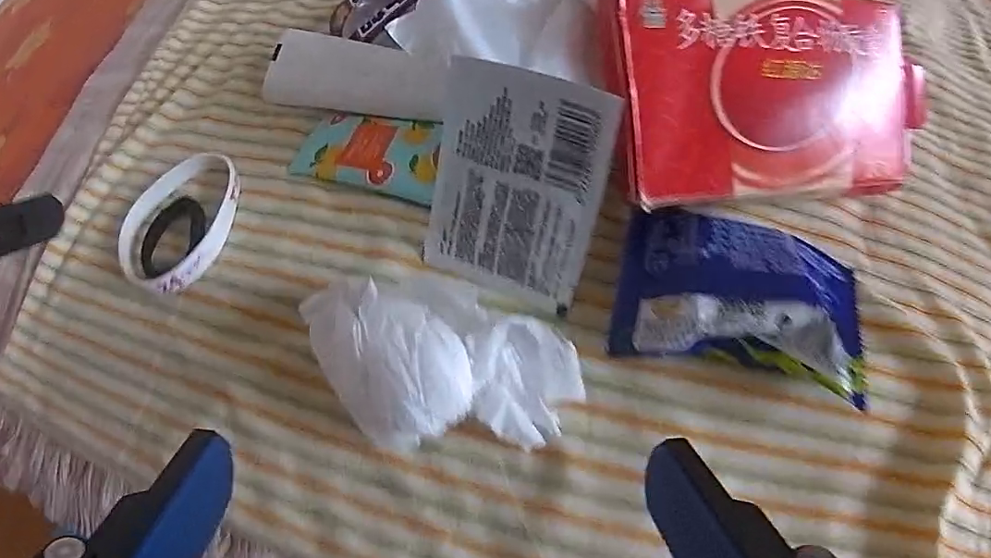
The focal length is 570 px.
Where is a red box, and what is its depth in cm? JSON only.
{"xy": [750, 87], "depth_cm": 16.7}
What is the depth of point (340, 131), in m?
0.251
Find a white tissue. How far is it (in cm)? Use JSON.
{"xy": [410, 354], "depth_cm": 16.5}
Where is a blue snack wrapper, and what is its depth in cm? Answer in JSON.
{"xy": [740, 291], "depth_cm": 16.3}
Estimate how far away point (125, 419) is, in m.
0.213
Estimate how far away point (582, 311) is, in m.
0.195
